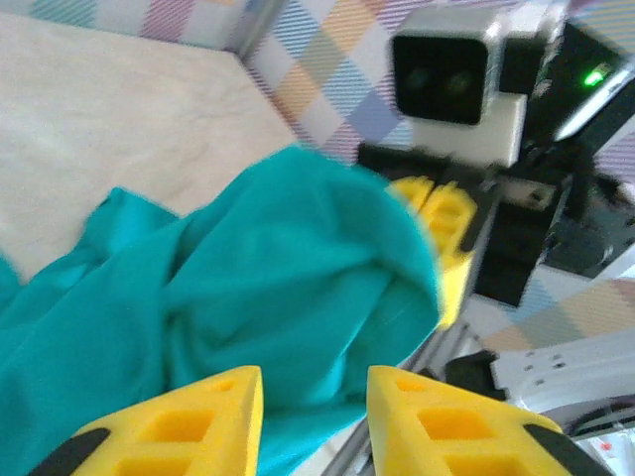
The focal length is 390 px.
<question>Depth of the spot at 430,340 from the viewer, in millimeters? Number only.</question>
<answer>676</answer>
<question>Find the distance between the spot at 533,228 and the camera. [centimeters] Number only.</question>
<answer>17.9</answer>
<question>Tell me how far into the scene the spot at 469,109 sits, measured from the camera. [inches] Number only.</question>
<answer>6.3</answer>
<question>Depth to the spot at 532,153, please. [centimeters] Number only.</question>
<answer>22.8</answer>
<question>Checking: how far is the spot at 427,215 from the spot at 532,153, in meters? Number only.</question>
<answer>0.116</answer>
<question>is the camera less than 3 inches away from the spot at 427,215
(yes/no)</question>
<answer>no</answer>
